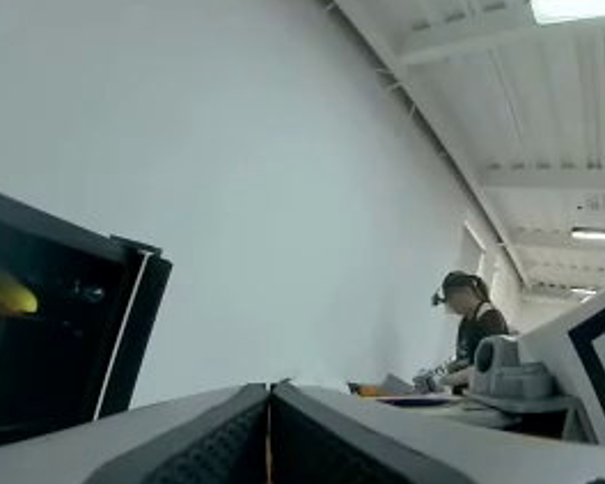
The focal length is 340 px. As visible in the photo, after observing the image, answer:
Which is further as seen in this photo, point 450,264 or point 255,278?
point 450,264

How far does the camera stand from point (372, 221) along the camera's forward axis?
7.318 ft

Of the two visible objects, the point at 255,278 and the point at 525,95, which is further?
the point at 525,95

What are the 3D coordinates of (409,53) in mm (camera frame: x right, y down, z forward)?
(702, -1188, 1998)

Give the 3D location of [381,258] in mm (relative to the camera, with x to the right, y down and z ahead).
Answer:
(537, 112, 2346)

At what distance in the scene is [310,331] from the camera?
1871mm

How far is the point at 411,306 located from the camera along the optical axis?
9.033ft

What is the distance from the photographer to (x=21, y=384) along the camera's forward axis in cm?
57.2

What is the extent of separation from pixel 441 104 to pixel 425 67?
1.346 feet

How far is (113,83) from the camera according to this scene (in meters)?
1.025

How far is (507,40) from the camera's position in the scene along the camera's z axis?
1.658 meters

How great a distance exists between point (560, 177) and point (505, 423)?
363.7 centimetres

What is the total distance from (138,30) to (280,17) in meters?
0.793

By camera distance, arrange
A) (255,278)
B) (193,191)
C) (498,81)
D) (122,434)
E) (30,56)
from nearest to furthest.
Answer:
(122,434) → (30,56) → (193,191) → (255,278) → (498,81)

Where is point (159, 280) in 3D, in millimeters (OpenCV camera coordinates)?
(-255, 73, 588)

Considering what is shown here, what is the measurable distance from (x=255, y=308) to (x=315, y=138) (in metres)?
0.926

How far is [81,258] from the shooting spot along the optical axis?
1.772ft

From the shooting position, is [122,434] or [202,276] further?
[202,276]

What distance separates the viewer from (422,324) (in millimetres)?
2961

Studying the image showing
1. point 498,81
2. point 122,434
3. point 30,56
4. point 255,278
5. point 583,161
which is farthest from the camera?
point 583,161

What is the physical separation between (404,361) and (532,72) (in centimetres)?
234.6

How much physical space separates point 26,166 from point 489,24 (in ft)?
7.674

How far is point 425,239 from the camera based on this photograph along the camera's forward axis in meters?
2.847
